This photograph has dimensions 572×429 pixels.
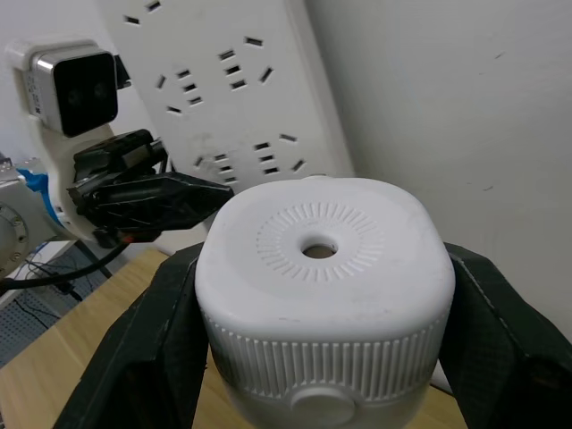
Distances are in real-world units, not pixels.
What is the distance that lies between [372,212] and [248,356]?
1.78 inches

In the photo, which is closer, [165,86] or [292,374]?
[292,374]

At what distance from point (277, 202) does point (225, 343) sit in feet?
0.12

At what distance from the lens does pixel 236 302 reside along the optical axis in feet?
0.22

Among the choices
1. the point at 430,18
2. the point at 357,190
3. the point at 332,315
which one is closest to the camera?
the point at 332,315

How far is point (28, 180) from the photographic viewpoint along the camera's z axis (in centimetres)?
19.7

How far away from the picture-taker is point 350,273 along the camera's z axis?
7.2 cm

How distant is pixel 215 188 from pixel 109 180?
0.07 meters

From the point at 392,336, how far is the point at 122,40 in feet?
0.55

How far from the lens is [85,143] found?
0.644 ft

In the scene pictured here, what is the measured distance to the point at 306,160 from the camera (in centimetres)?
16.7

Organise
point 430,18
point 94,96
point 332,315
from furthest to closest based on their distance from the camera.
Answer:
point 94,96
point 430,18
point 332,315

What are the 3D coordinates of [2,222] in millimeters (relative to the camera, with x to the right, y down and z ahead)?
(-163, 6, 197)

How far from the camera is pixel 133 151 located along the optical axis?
19.6cm

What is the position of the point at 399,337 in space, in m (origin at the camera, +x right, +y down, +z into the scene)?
(0.020, 0.022, 0.062)

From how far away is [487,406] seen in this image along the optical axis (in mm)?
65

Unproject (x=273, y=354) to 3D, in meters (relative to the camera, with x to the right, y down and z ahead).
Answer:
(-0.002, 0.026, 0.064)

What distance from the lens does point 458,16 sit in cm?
14.1

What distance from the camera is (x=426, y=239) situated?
77 millimetres

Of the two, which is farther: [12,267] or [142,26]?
[12,267]

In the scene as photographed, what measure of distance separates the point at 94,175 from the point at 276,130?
0.346 ft

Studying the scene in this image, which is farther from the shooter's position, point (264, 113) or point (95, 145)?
point (95, 145)

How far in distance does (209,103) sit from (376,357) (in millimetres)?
136
